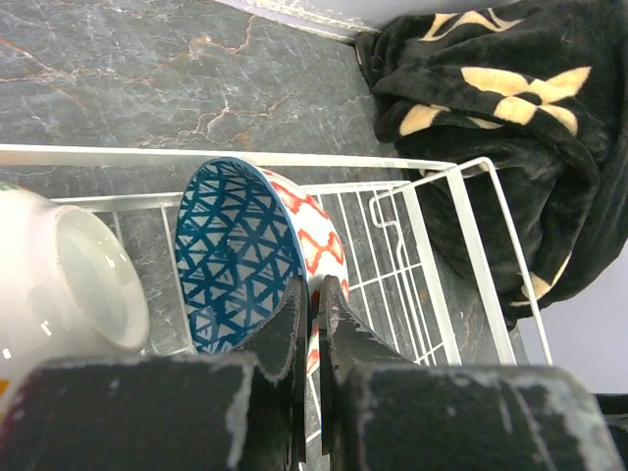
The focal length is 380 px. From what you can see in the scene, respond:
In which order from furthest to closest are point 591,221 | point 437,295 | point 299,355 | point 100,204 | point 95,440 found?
point 591,221 → point 437,295 → point 100,204 → point 299,355 → point 95,440

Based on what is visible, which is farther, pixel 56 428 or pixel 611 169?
pixel 611 169

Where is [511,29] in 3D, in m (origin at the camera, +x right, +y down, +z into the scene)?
(0.228, -0.244, 0.451)

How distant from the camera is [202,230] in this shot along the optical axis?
21.9 centimetres

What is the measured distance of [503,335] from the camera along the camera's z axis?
0.34m

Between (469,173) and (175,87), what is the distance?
307 millimetres

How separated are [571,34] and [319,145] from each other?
0.29 m

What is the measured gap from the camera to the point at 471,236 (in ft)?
1.17

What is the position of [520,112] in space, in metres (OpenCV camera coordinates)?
(0.204, -0.125, 0.387)

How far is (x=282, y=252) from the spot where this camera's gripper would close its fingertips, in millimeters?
59

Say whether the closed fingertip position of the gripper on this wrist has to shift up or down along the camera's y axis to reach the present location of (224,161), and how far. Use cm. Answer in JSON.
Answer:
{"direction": "up", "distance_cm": 5.3}

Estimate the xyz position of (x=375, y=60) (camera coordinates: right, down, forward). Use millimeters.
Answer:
(72, -229, 500)

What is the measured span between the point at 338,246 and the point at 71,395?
0.14 meters

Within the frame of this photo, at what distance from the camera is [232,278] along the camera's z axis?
223 millimetres

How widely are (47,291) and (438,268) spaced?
0.47 meters

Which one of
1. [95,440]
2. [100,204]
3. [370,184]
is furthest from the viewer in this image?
[370,184]

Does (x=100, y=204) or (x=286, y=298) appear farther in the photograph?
(x=100, y=204)

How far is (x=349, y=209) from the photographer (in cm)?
40.8

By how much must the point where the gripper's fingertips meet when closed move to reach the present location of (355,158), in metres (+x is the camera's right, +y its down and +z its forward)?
(0.026, -0.069, 0.103)

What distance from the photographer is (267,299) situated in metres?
0.21

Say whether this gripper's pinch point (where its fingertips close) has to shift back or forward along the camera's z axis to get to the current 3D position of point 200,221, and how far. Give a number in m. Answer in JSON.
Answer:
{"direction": "forward", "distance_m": 0.067}

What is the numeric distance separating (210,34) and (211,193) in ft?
0.67

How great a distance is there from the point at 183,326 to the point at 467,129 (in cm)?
35.3

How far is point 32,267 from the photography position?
97mm

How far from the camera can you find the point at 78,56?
0.821ft

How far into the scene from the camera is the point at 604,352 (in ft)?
1.98

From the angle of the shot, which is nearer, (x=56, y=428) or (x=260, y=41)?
(x=56, y=428)
